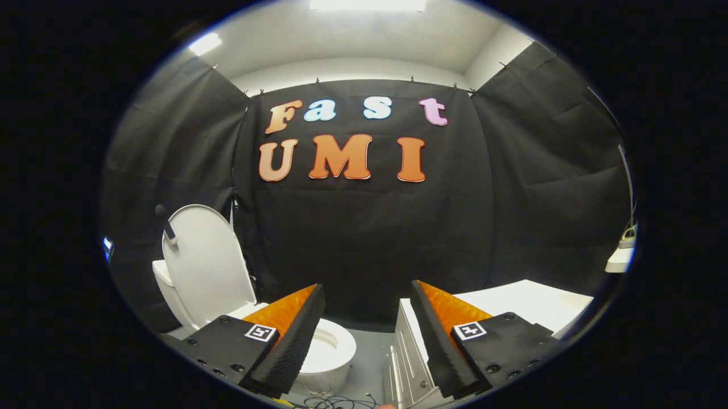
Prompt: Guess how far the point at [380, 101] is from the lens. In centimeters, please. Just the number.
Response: 115.3

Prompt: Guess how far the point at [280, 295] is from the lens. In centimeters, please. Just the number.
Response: 124.2

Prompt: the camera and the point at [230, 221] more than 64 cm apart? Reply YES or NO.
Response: YES

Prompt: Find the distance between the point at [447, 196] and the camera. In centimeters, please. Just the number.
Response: 108.0

